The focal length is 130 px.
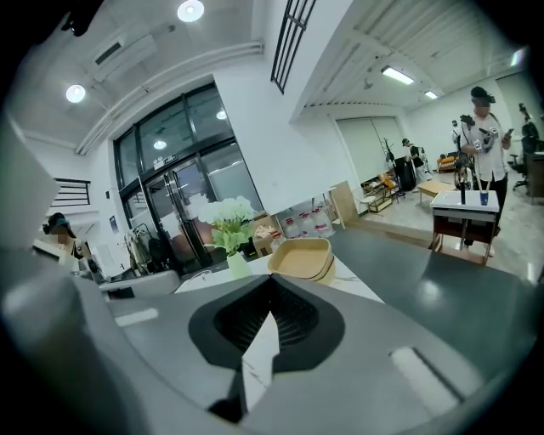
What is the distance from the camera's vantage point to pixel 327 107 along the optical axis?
8.312ft

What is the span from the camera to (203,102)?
247.5 cm

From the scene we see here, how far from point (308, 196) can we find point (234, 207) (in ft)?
7.069

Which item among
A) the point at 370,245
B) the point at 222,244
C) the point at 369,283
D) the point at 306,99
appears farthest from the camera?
the point at 306,99

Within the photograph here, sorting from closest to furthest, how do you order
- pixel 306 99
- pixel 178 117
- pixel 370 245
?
1. pixel 370 245
2. pixel 306 99
3. pixel 178 117

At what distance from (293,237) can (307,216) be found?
42.4cm

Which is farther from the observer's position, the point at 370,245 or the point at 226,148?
the point at 226,148

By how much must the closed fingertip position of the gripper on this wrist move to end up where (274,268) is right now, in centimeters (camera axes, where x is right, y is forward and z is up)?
(1.4, 25.6, -11.3)

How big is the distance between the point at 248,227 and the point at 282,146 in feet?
8.575

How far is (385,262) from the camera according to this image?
1.033m

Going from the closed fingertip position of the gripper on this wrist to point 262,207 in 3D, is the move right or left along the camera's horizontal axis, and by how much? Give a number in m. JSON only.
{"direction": "left", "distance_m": 0.224}

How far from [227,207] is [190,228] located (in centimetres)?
300.2

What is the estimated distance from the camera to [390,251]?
1.119 m

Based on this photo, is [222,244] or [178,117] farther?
[178,117]

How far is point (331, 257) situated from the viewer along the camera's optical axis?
293 millimetres

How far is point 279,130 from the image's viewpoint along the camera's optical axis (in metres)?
2.485

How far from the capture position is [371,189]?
264.5cm

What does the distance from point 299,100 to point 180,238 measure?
12.429 feet

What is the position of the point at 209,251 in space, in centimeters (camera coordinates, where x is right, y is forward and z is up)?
(-147.8, 278.0, -89.9)

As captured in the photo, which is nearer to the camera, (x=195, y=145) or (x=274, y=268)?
(x=274, y=268)

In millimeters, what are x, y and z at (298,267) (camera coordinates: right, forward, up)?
(72, 337, -151)

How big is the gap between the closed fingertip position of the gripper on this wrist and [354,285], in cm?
24.4

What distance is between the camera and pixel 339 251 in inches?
62.06

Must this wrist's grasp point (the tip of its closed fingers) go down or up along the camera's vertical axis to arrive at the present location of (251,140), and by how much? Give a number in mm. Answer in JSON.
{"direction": "up", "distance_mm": 1559}

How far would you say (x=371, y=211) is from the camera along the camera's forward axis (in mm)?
2716

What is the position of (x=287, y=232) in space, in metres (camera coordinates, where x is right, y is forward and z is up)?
(0.248, 2.092, -0.322)

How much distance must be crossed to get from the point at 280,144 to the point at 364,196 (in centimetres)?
234.8
